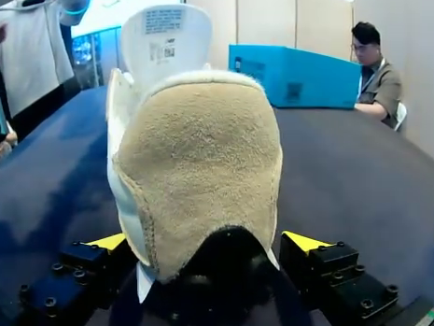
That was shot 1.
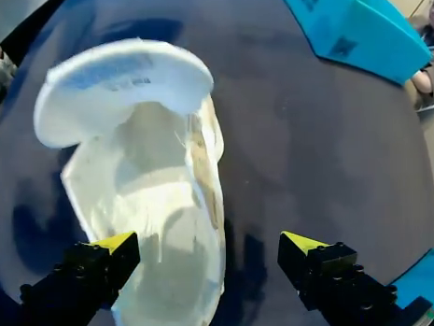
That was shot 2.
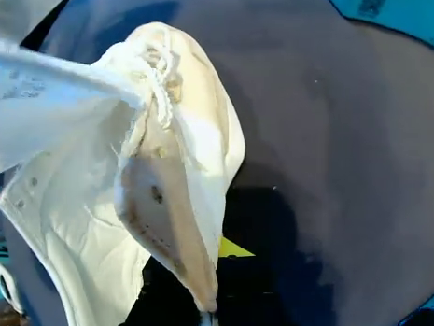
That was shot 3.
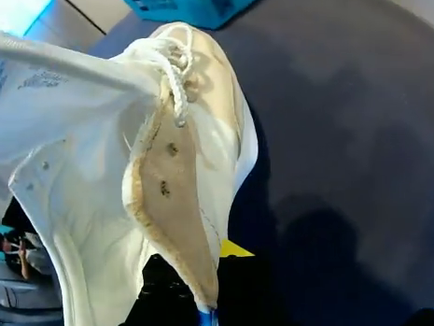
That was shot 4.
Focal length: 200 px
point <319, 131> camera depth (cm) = 18.0
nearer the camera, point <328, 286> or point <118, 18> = point <328, 286>
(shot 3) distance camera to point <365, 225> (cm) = 13.2
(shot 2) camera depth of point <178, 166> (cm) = 18.5
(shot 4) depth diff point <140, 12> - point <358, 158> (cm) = 24.5
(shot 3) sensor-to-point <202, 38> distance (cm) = 19.2
